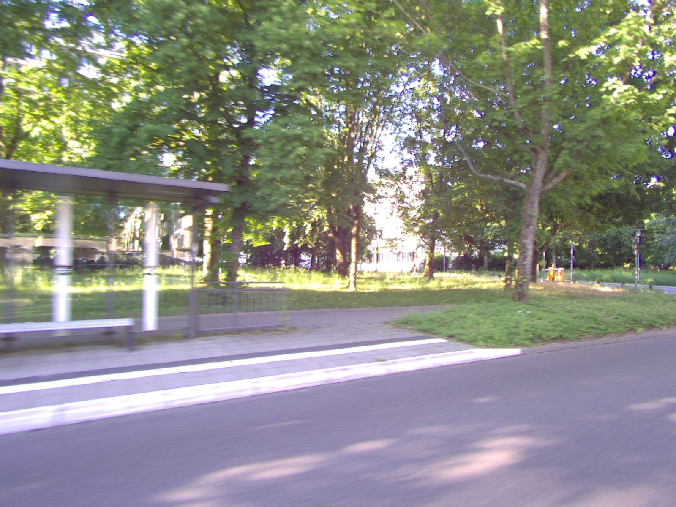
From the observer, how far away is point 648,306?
11462 millimetres

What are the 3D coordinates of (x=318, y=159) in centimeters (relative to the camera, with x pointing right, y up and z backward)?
(-43, 196, -908)

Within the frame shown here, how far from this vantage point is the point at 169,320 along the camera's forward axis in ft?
28.3

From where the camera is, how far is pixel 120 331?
290 inches

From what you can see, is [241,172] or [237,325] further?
[241,172]

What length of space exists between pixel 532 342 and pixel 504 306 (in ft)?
5.81

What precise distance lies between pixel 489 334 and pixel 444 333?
31.8 inches

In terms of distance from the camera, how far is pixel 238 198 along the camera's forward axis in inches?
424

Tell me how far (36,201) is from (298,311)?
14.5m

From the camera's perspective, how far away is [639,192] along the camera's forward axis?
20.3m

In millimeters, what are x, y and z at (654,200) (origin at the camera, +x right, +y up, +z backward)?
(15732, 2548, -21087)

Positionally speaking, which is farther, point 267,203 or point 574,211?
point 574,211

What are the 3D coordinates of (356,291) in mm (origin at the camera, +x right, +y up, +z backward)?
(701, -1418, -16058)

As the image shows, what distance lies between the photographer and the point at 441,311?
9.60 m

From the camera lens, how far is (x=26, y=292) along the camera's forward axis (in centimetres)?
1324

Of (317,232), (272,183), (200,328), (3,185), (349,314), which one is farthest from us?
(317,232)

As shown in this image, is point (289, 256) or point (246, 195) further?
point (289, 256)

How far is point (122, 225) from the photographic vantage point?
1190 centimetres

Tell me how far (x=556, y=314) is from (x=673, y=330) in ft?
13.7

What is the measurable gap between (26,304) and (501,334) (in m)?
11.0

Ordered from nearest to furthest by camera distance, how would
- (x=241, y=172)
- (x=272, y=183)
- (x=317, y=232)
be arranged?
(x=272, y=183), (x=241, y=172), (x=317, y=232)

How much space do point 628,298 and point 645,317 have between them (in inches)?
86.4

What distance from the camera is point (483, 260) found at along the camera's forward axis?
49.7 metres
